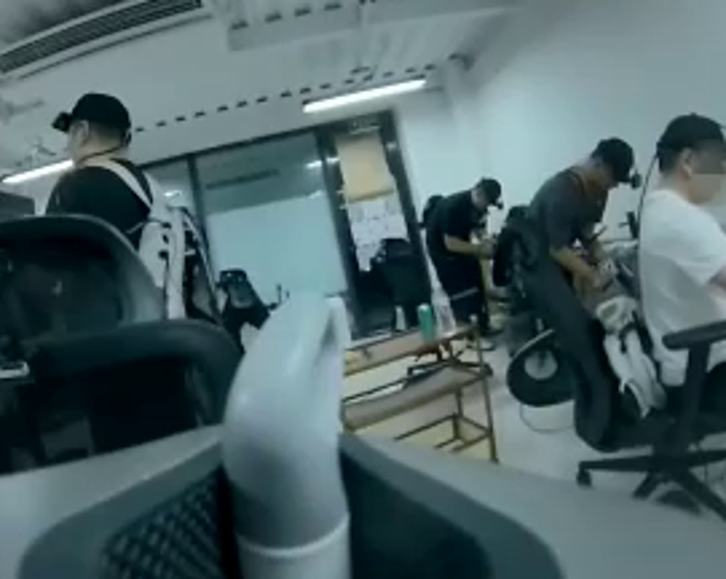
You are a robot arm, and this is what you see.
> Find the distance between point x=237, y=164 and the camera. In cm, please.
443.6 cm.
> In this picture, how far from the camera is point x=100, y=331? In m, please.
0.391 m.
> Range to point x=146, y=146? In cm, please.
410.2 cm.
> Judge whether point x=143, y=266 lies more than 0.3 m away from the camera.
Yes.
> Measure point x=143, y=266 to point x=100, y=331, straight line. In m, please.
0.100 m.
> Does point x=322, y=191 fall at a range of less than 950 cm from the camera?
Yes.
